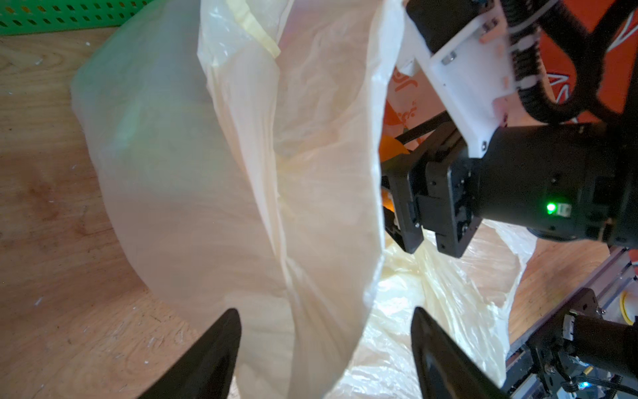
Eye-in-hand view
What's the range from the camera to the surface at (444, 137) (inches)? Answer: 5.6 in.
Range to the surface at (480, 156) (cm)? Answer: It's roughly 12.9 cm from the lens.
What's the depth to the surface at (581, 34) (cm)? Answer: The depth is 10.6 cm.
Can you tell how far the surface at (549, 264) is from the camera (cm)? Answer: It's roughly 36.8 cm from the lens.
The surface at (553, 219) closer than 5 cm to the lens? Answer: Nope
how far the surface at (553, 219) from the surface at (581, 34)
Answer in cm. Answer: About 8.4 cm, straight-line.
